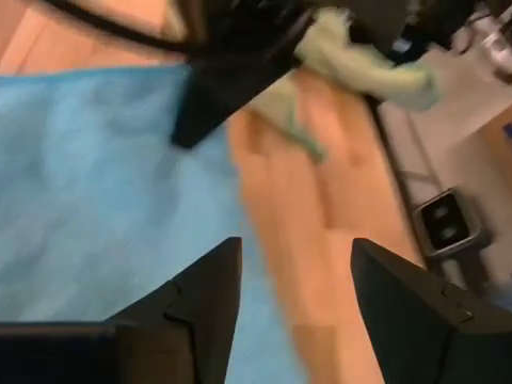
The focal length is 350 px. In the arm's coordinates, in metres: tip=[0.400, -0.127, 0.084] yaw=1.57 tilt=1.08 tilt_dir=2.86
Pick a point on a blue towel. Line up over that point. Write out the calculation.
Blue towel: at (80, 209)
Spot straight below the gripper: (208, 335)
Error right in the picture ≈ -0.077 m
Error up in the picture ≈ 0.053 m
Picture right, in the arm's axes = (cos(yaw), sin(yaw)) = (cos(1.57), sin(1.57)) = (0.001, 1.000)
Picture up, in the arm's axes = (-sin(yaw), cos(yaw)) = (-1.000, 0.001)
Move = error right × picture right + error up × picture up = -0.077 × (0.001, 1.000) + 0.053 × (-1.000, 0.001) = (-0.053, -0.077) m
New position = tip + move = (0.400, -0.127) + (-0.053, -0.077) = (0.347, -0.204) m
Distance to move = √((-0.053)² + (-0.077)²) = 0.093 m
Lined up before the move (within 0.02 m)? 0.093 ≥ 0.02, so no
